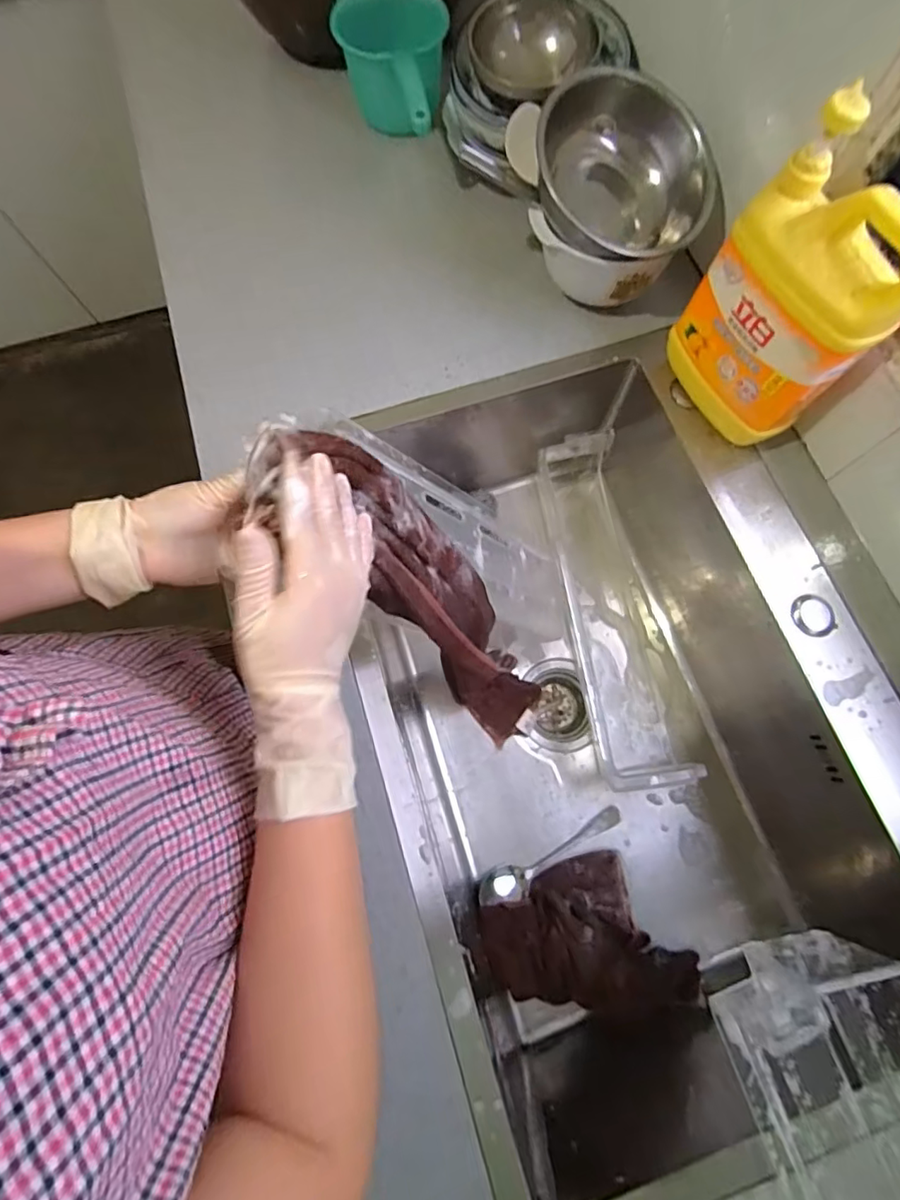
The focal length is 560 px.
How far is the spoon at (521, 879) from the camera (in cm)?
61.9
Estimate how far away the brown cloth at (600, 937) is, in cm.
59.0
